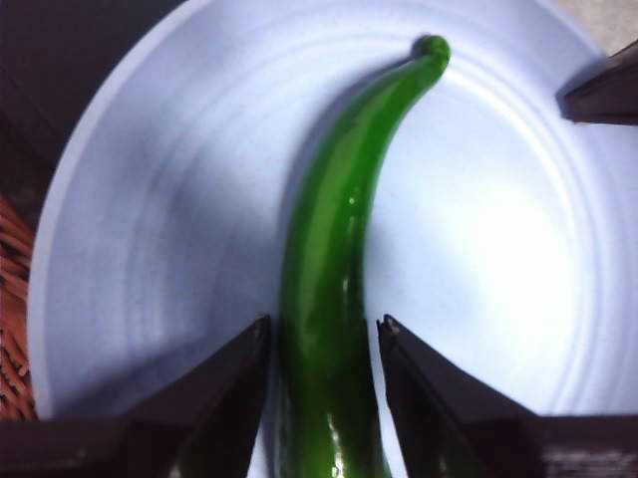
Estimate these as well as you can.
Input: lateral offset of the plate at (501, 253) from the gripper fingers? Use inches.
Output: Right: 2.7 in.
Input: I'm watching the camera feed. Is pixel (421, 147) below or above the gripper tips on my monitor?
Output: Above.
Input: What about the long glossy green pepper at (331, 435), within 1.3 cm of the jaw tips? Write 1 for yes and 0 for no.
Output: 0
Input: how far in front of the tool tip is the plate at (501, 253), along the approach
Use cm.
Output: 4.9 cm.
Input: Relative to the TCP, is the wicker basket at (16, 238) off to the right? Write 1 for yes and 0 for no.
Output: 0
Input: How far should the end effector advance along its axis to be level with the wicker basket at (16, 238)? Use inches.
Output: 1.1 in.
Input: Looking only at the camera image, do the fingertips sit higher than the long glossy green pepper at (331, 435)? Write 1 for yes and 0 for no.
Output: 1.
